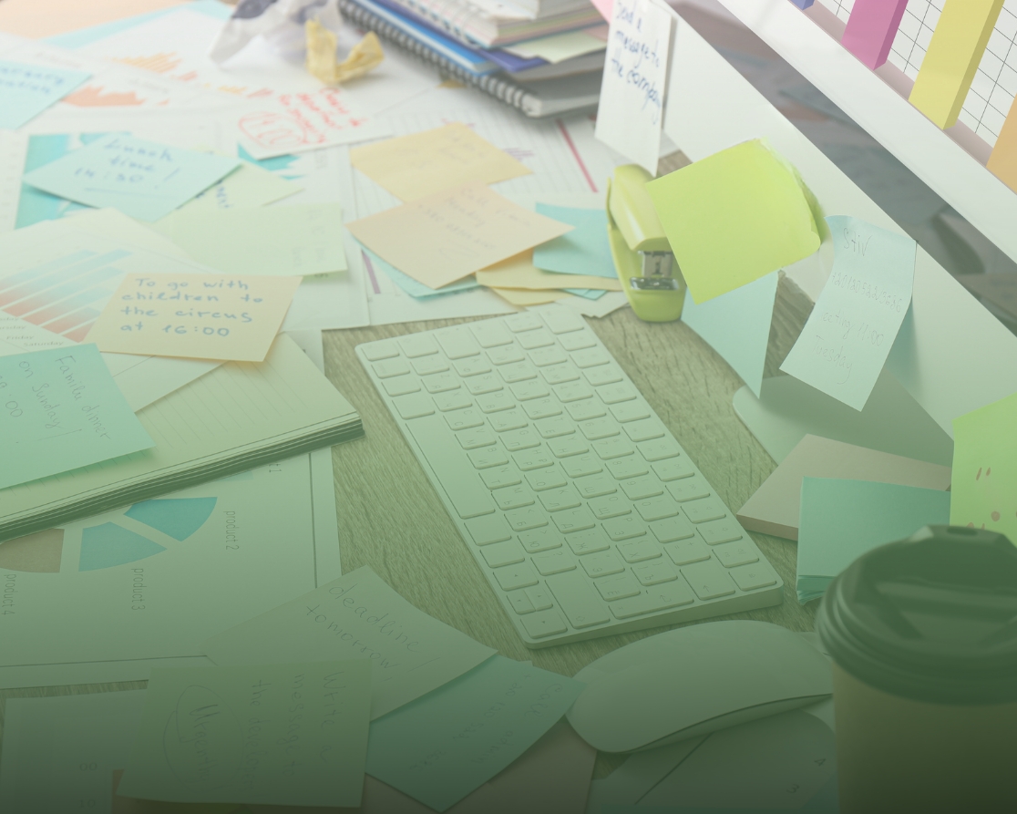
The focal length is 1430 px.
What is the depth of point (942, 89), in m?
0.510
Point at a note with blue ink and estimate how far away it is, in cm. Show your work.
Location: (131, 176)
Opposite edges: (25, 176), (239, 164)
Span in the image = sqrt((239 - 25)^2 + (176 - 164)^2) = 214 px
Actual span ≈ 11.3 cm
Distance = focal length * actual span / span in the image = 1430 * 11.3 / 214 = 75.5 cm
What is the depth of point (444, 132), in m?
0.816
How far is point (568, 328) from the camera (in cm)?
65.6
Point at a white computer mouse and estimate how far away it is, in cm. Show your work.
Location: (695, 684)
Opposite edges: (568, 715), (824, 657)
Span in the image = sqrt((824 - 568)^2 + (715 - 657)^2) = 262 px
Actual span ≈ 9.1 cm
Distance = focal length * actual span / span in the image = 1430 * 9.1 / 262 = 49.7 cm
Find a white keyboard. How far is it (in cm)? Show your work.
Location: (564, 479)
Opposite edges: (405, 335), (717, 613)
Span in the image = sqrt((717 - 405)^2 + (613 - 335)^2) = 418 px
Actual span ≈ 16.8 cm
Distance = focal length * actual span / span in the image = 1430 * 16.8 / 418 = 57.5 cm
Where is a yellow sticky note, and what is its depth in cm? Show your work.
Location: (454, 234)
Opposite edges: (354, 236), (570, 226)
Span in the image = sqrt((570 - 354)^2 + (236 - 226)^2) = 216 px
Actual span ≈ 10.8 cm
Distance = focal length * actual span / span in the image = 1430 * 10.8 / 216 = 71.5 cm
